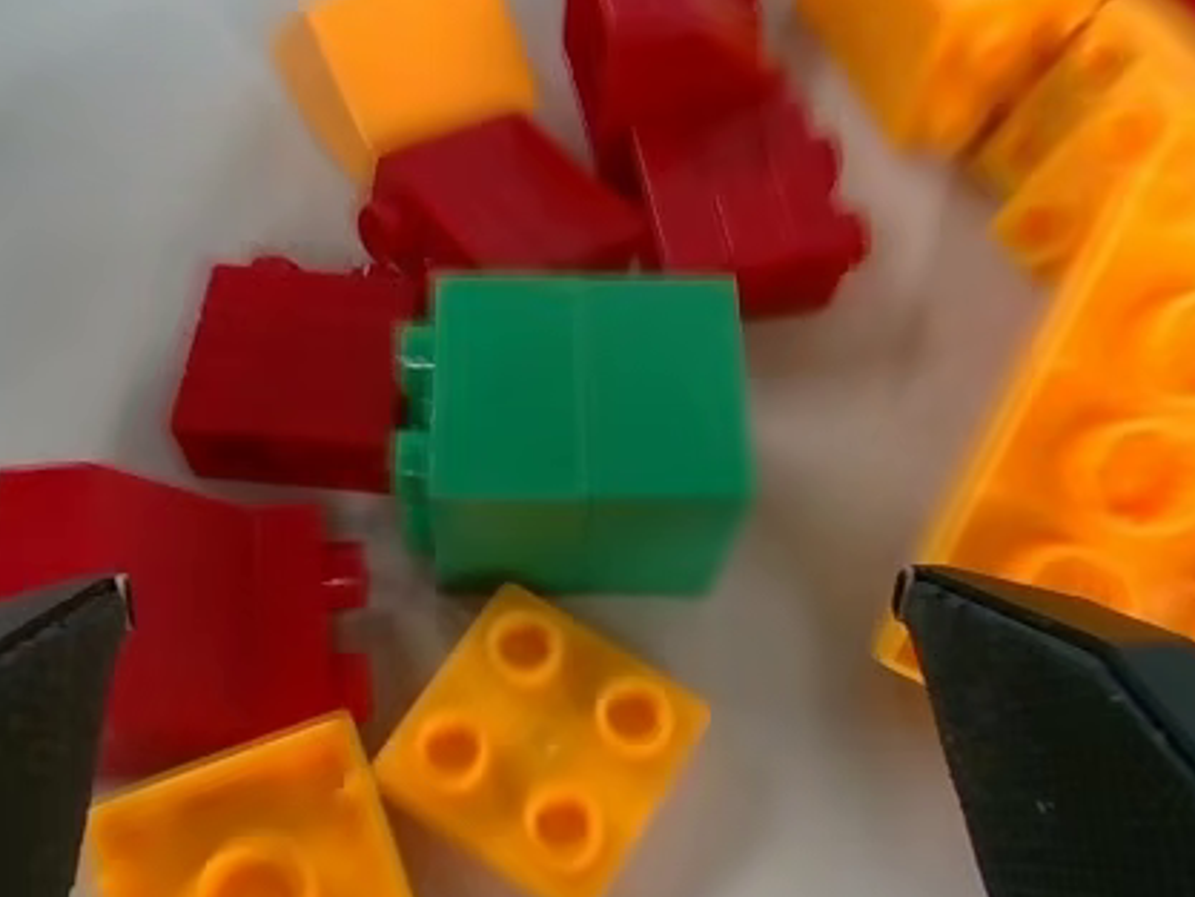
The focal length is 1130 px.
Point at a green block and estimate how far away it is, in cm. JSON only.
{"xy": [574, 425], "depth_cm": 12.5}
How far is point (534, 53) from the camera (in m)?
0.183
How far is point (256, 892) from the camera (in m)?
0.112
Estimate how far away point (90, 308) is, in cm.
16.7
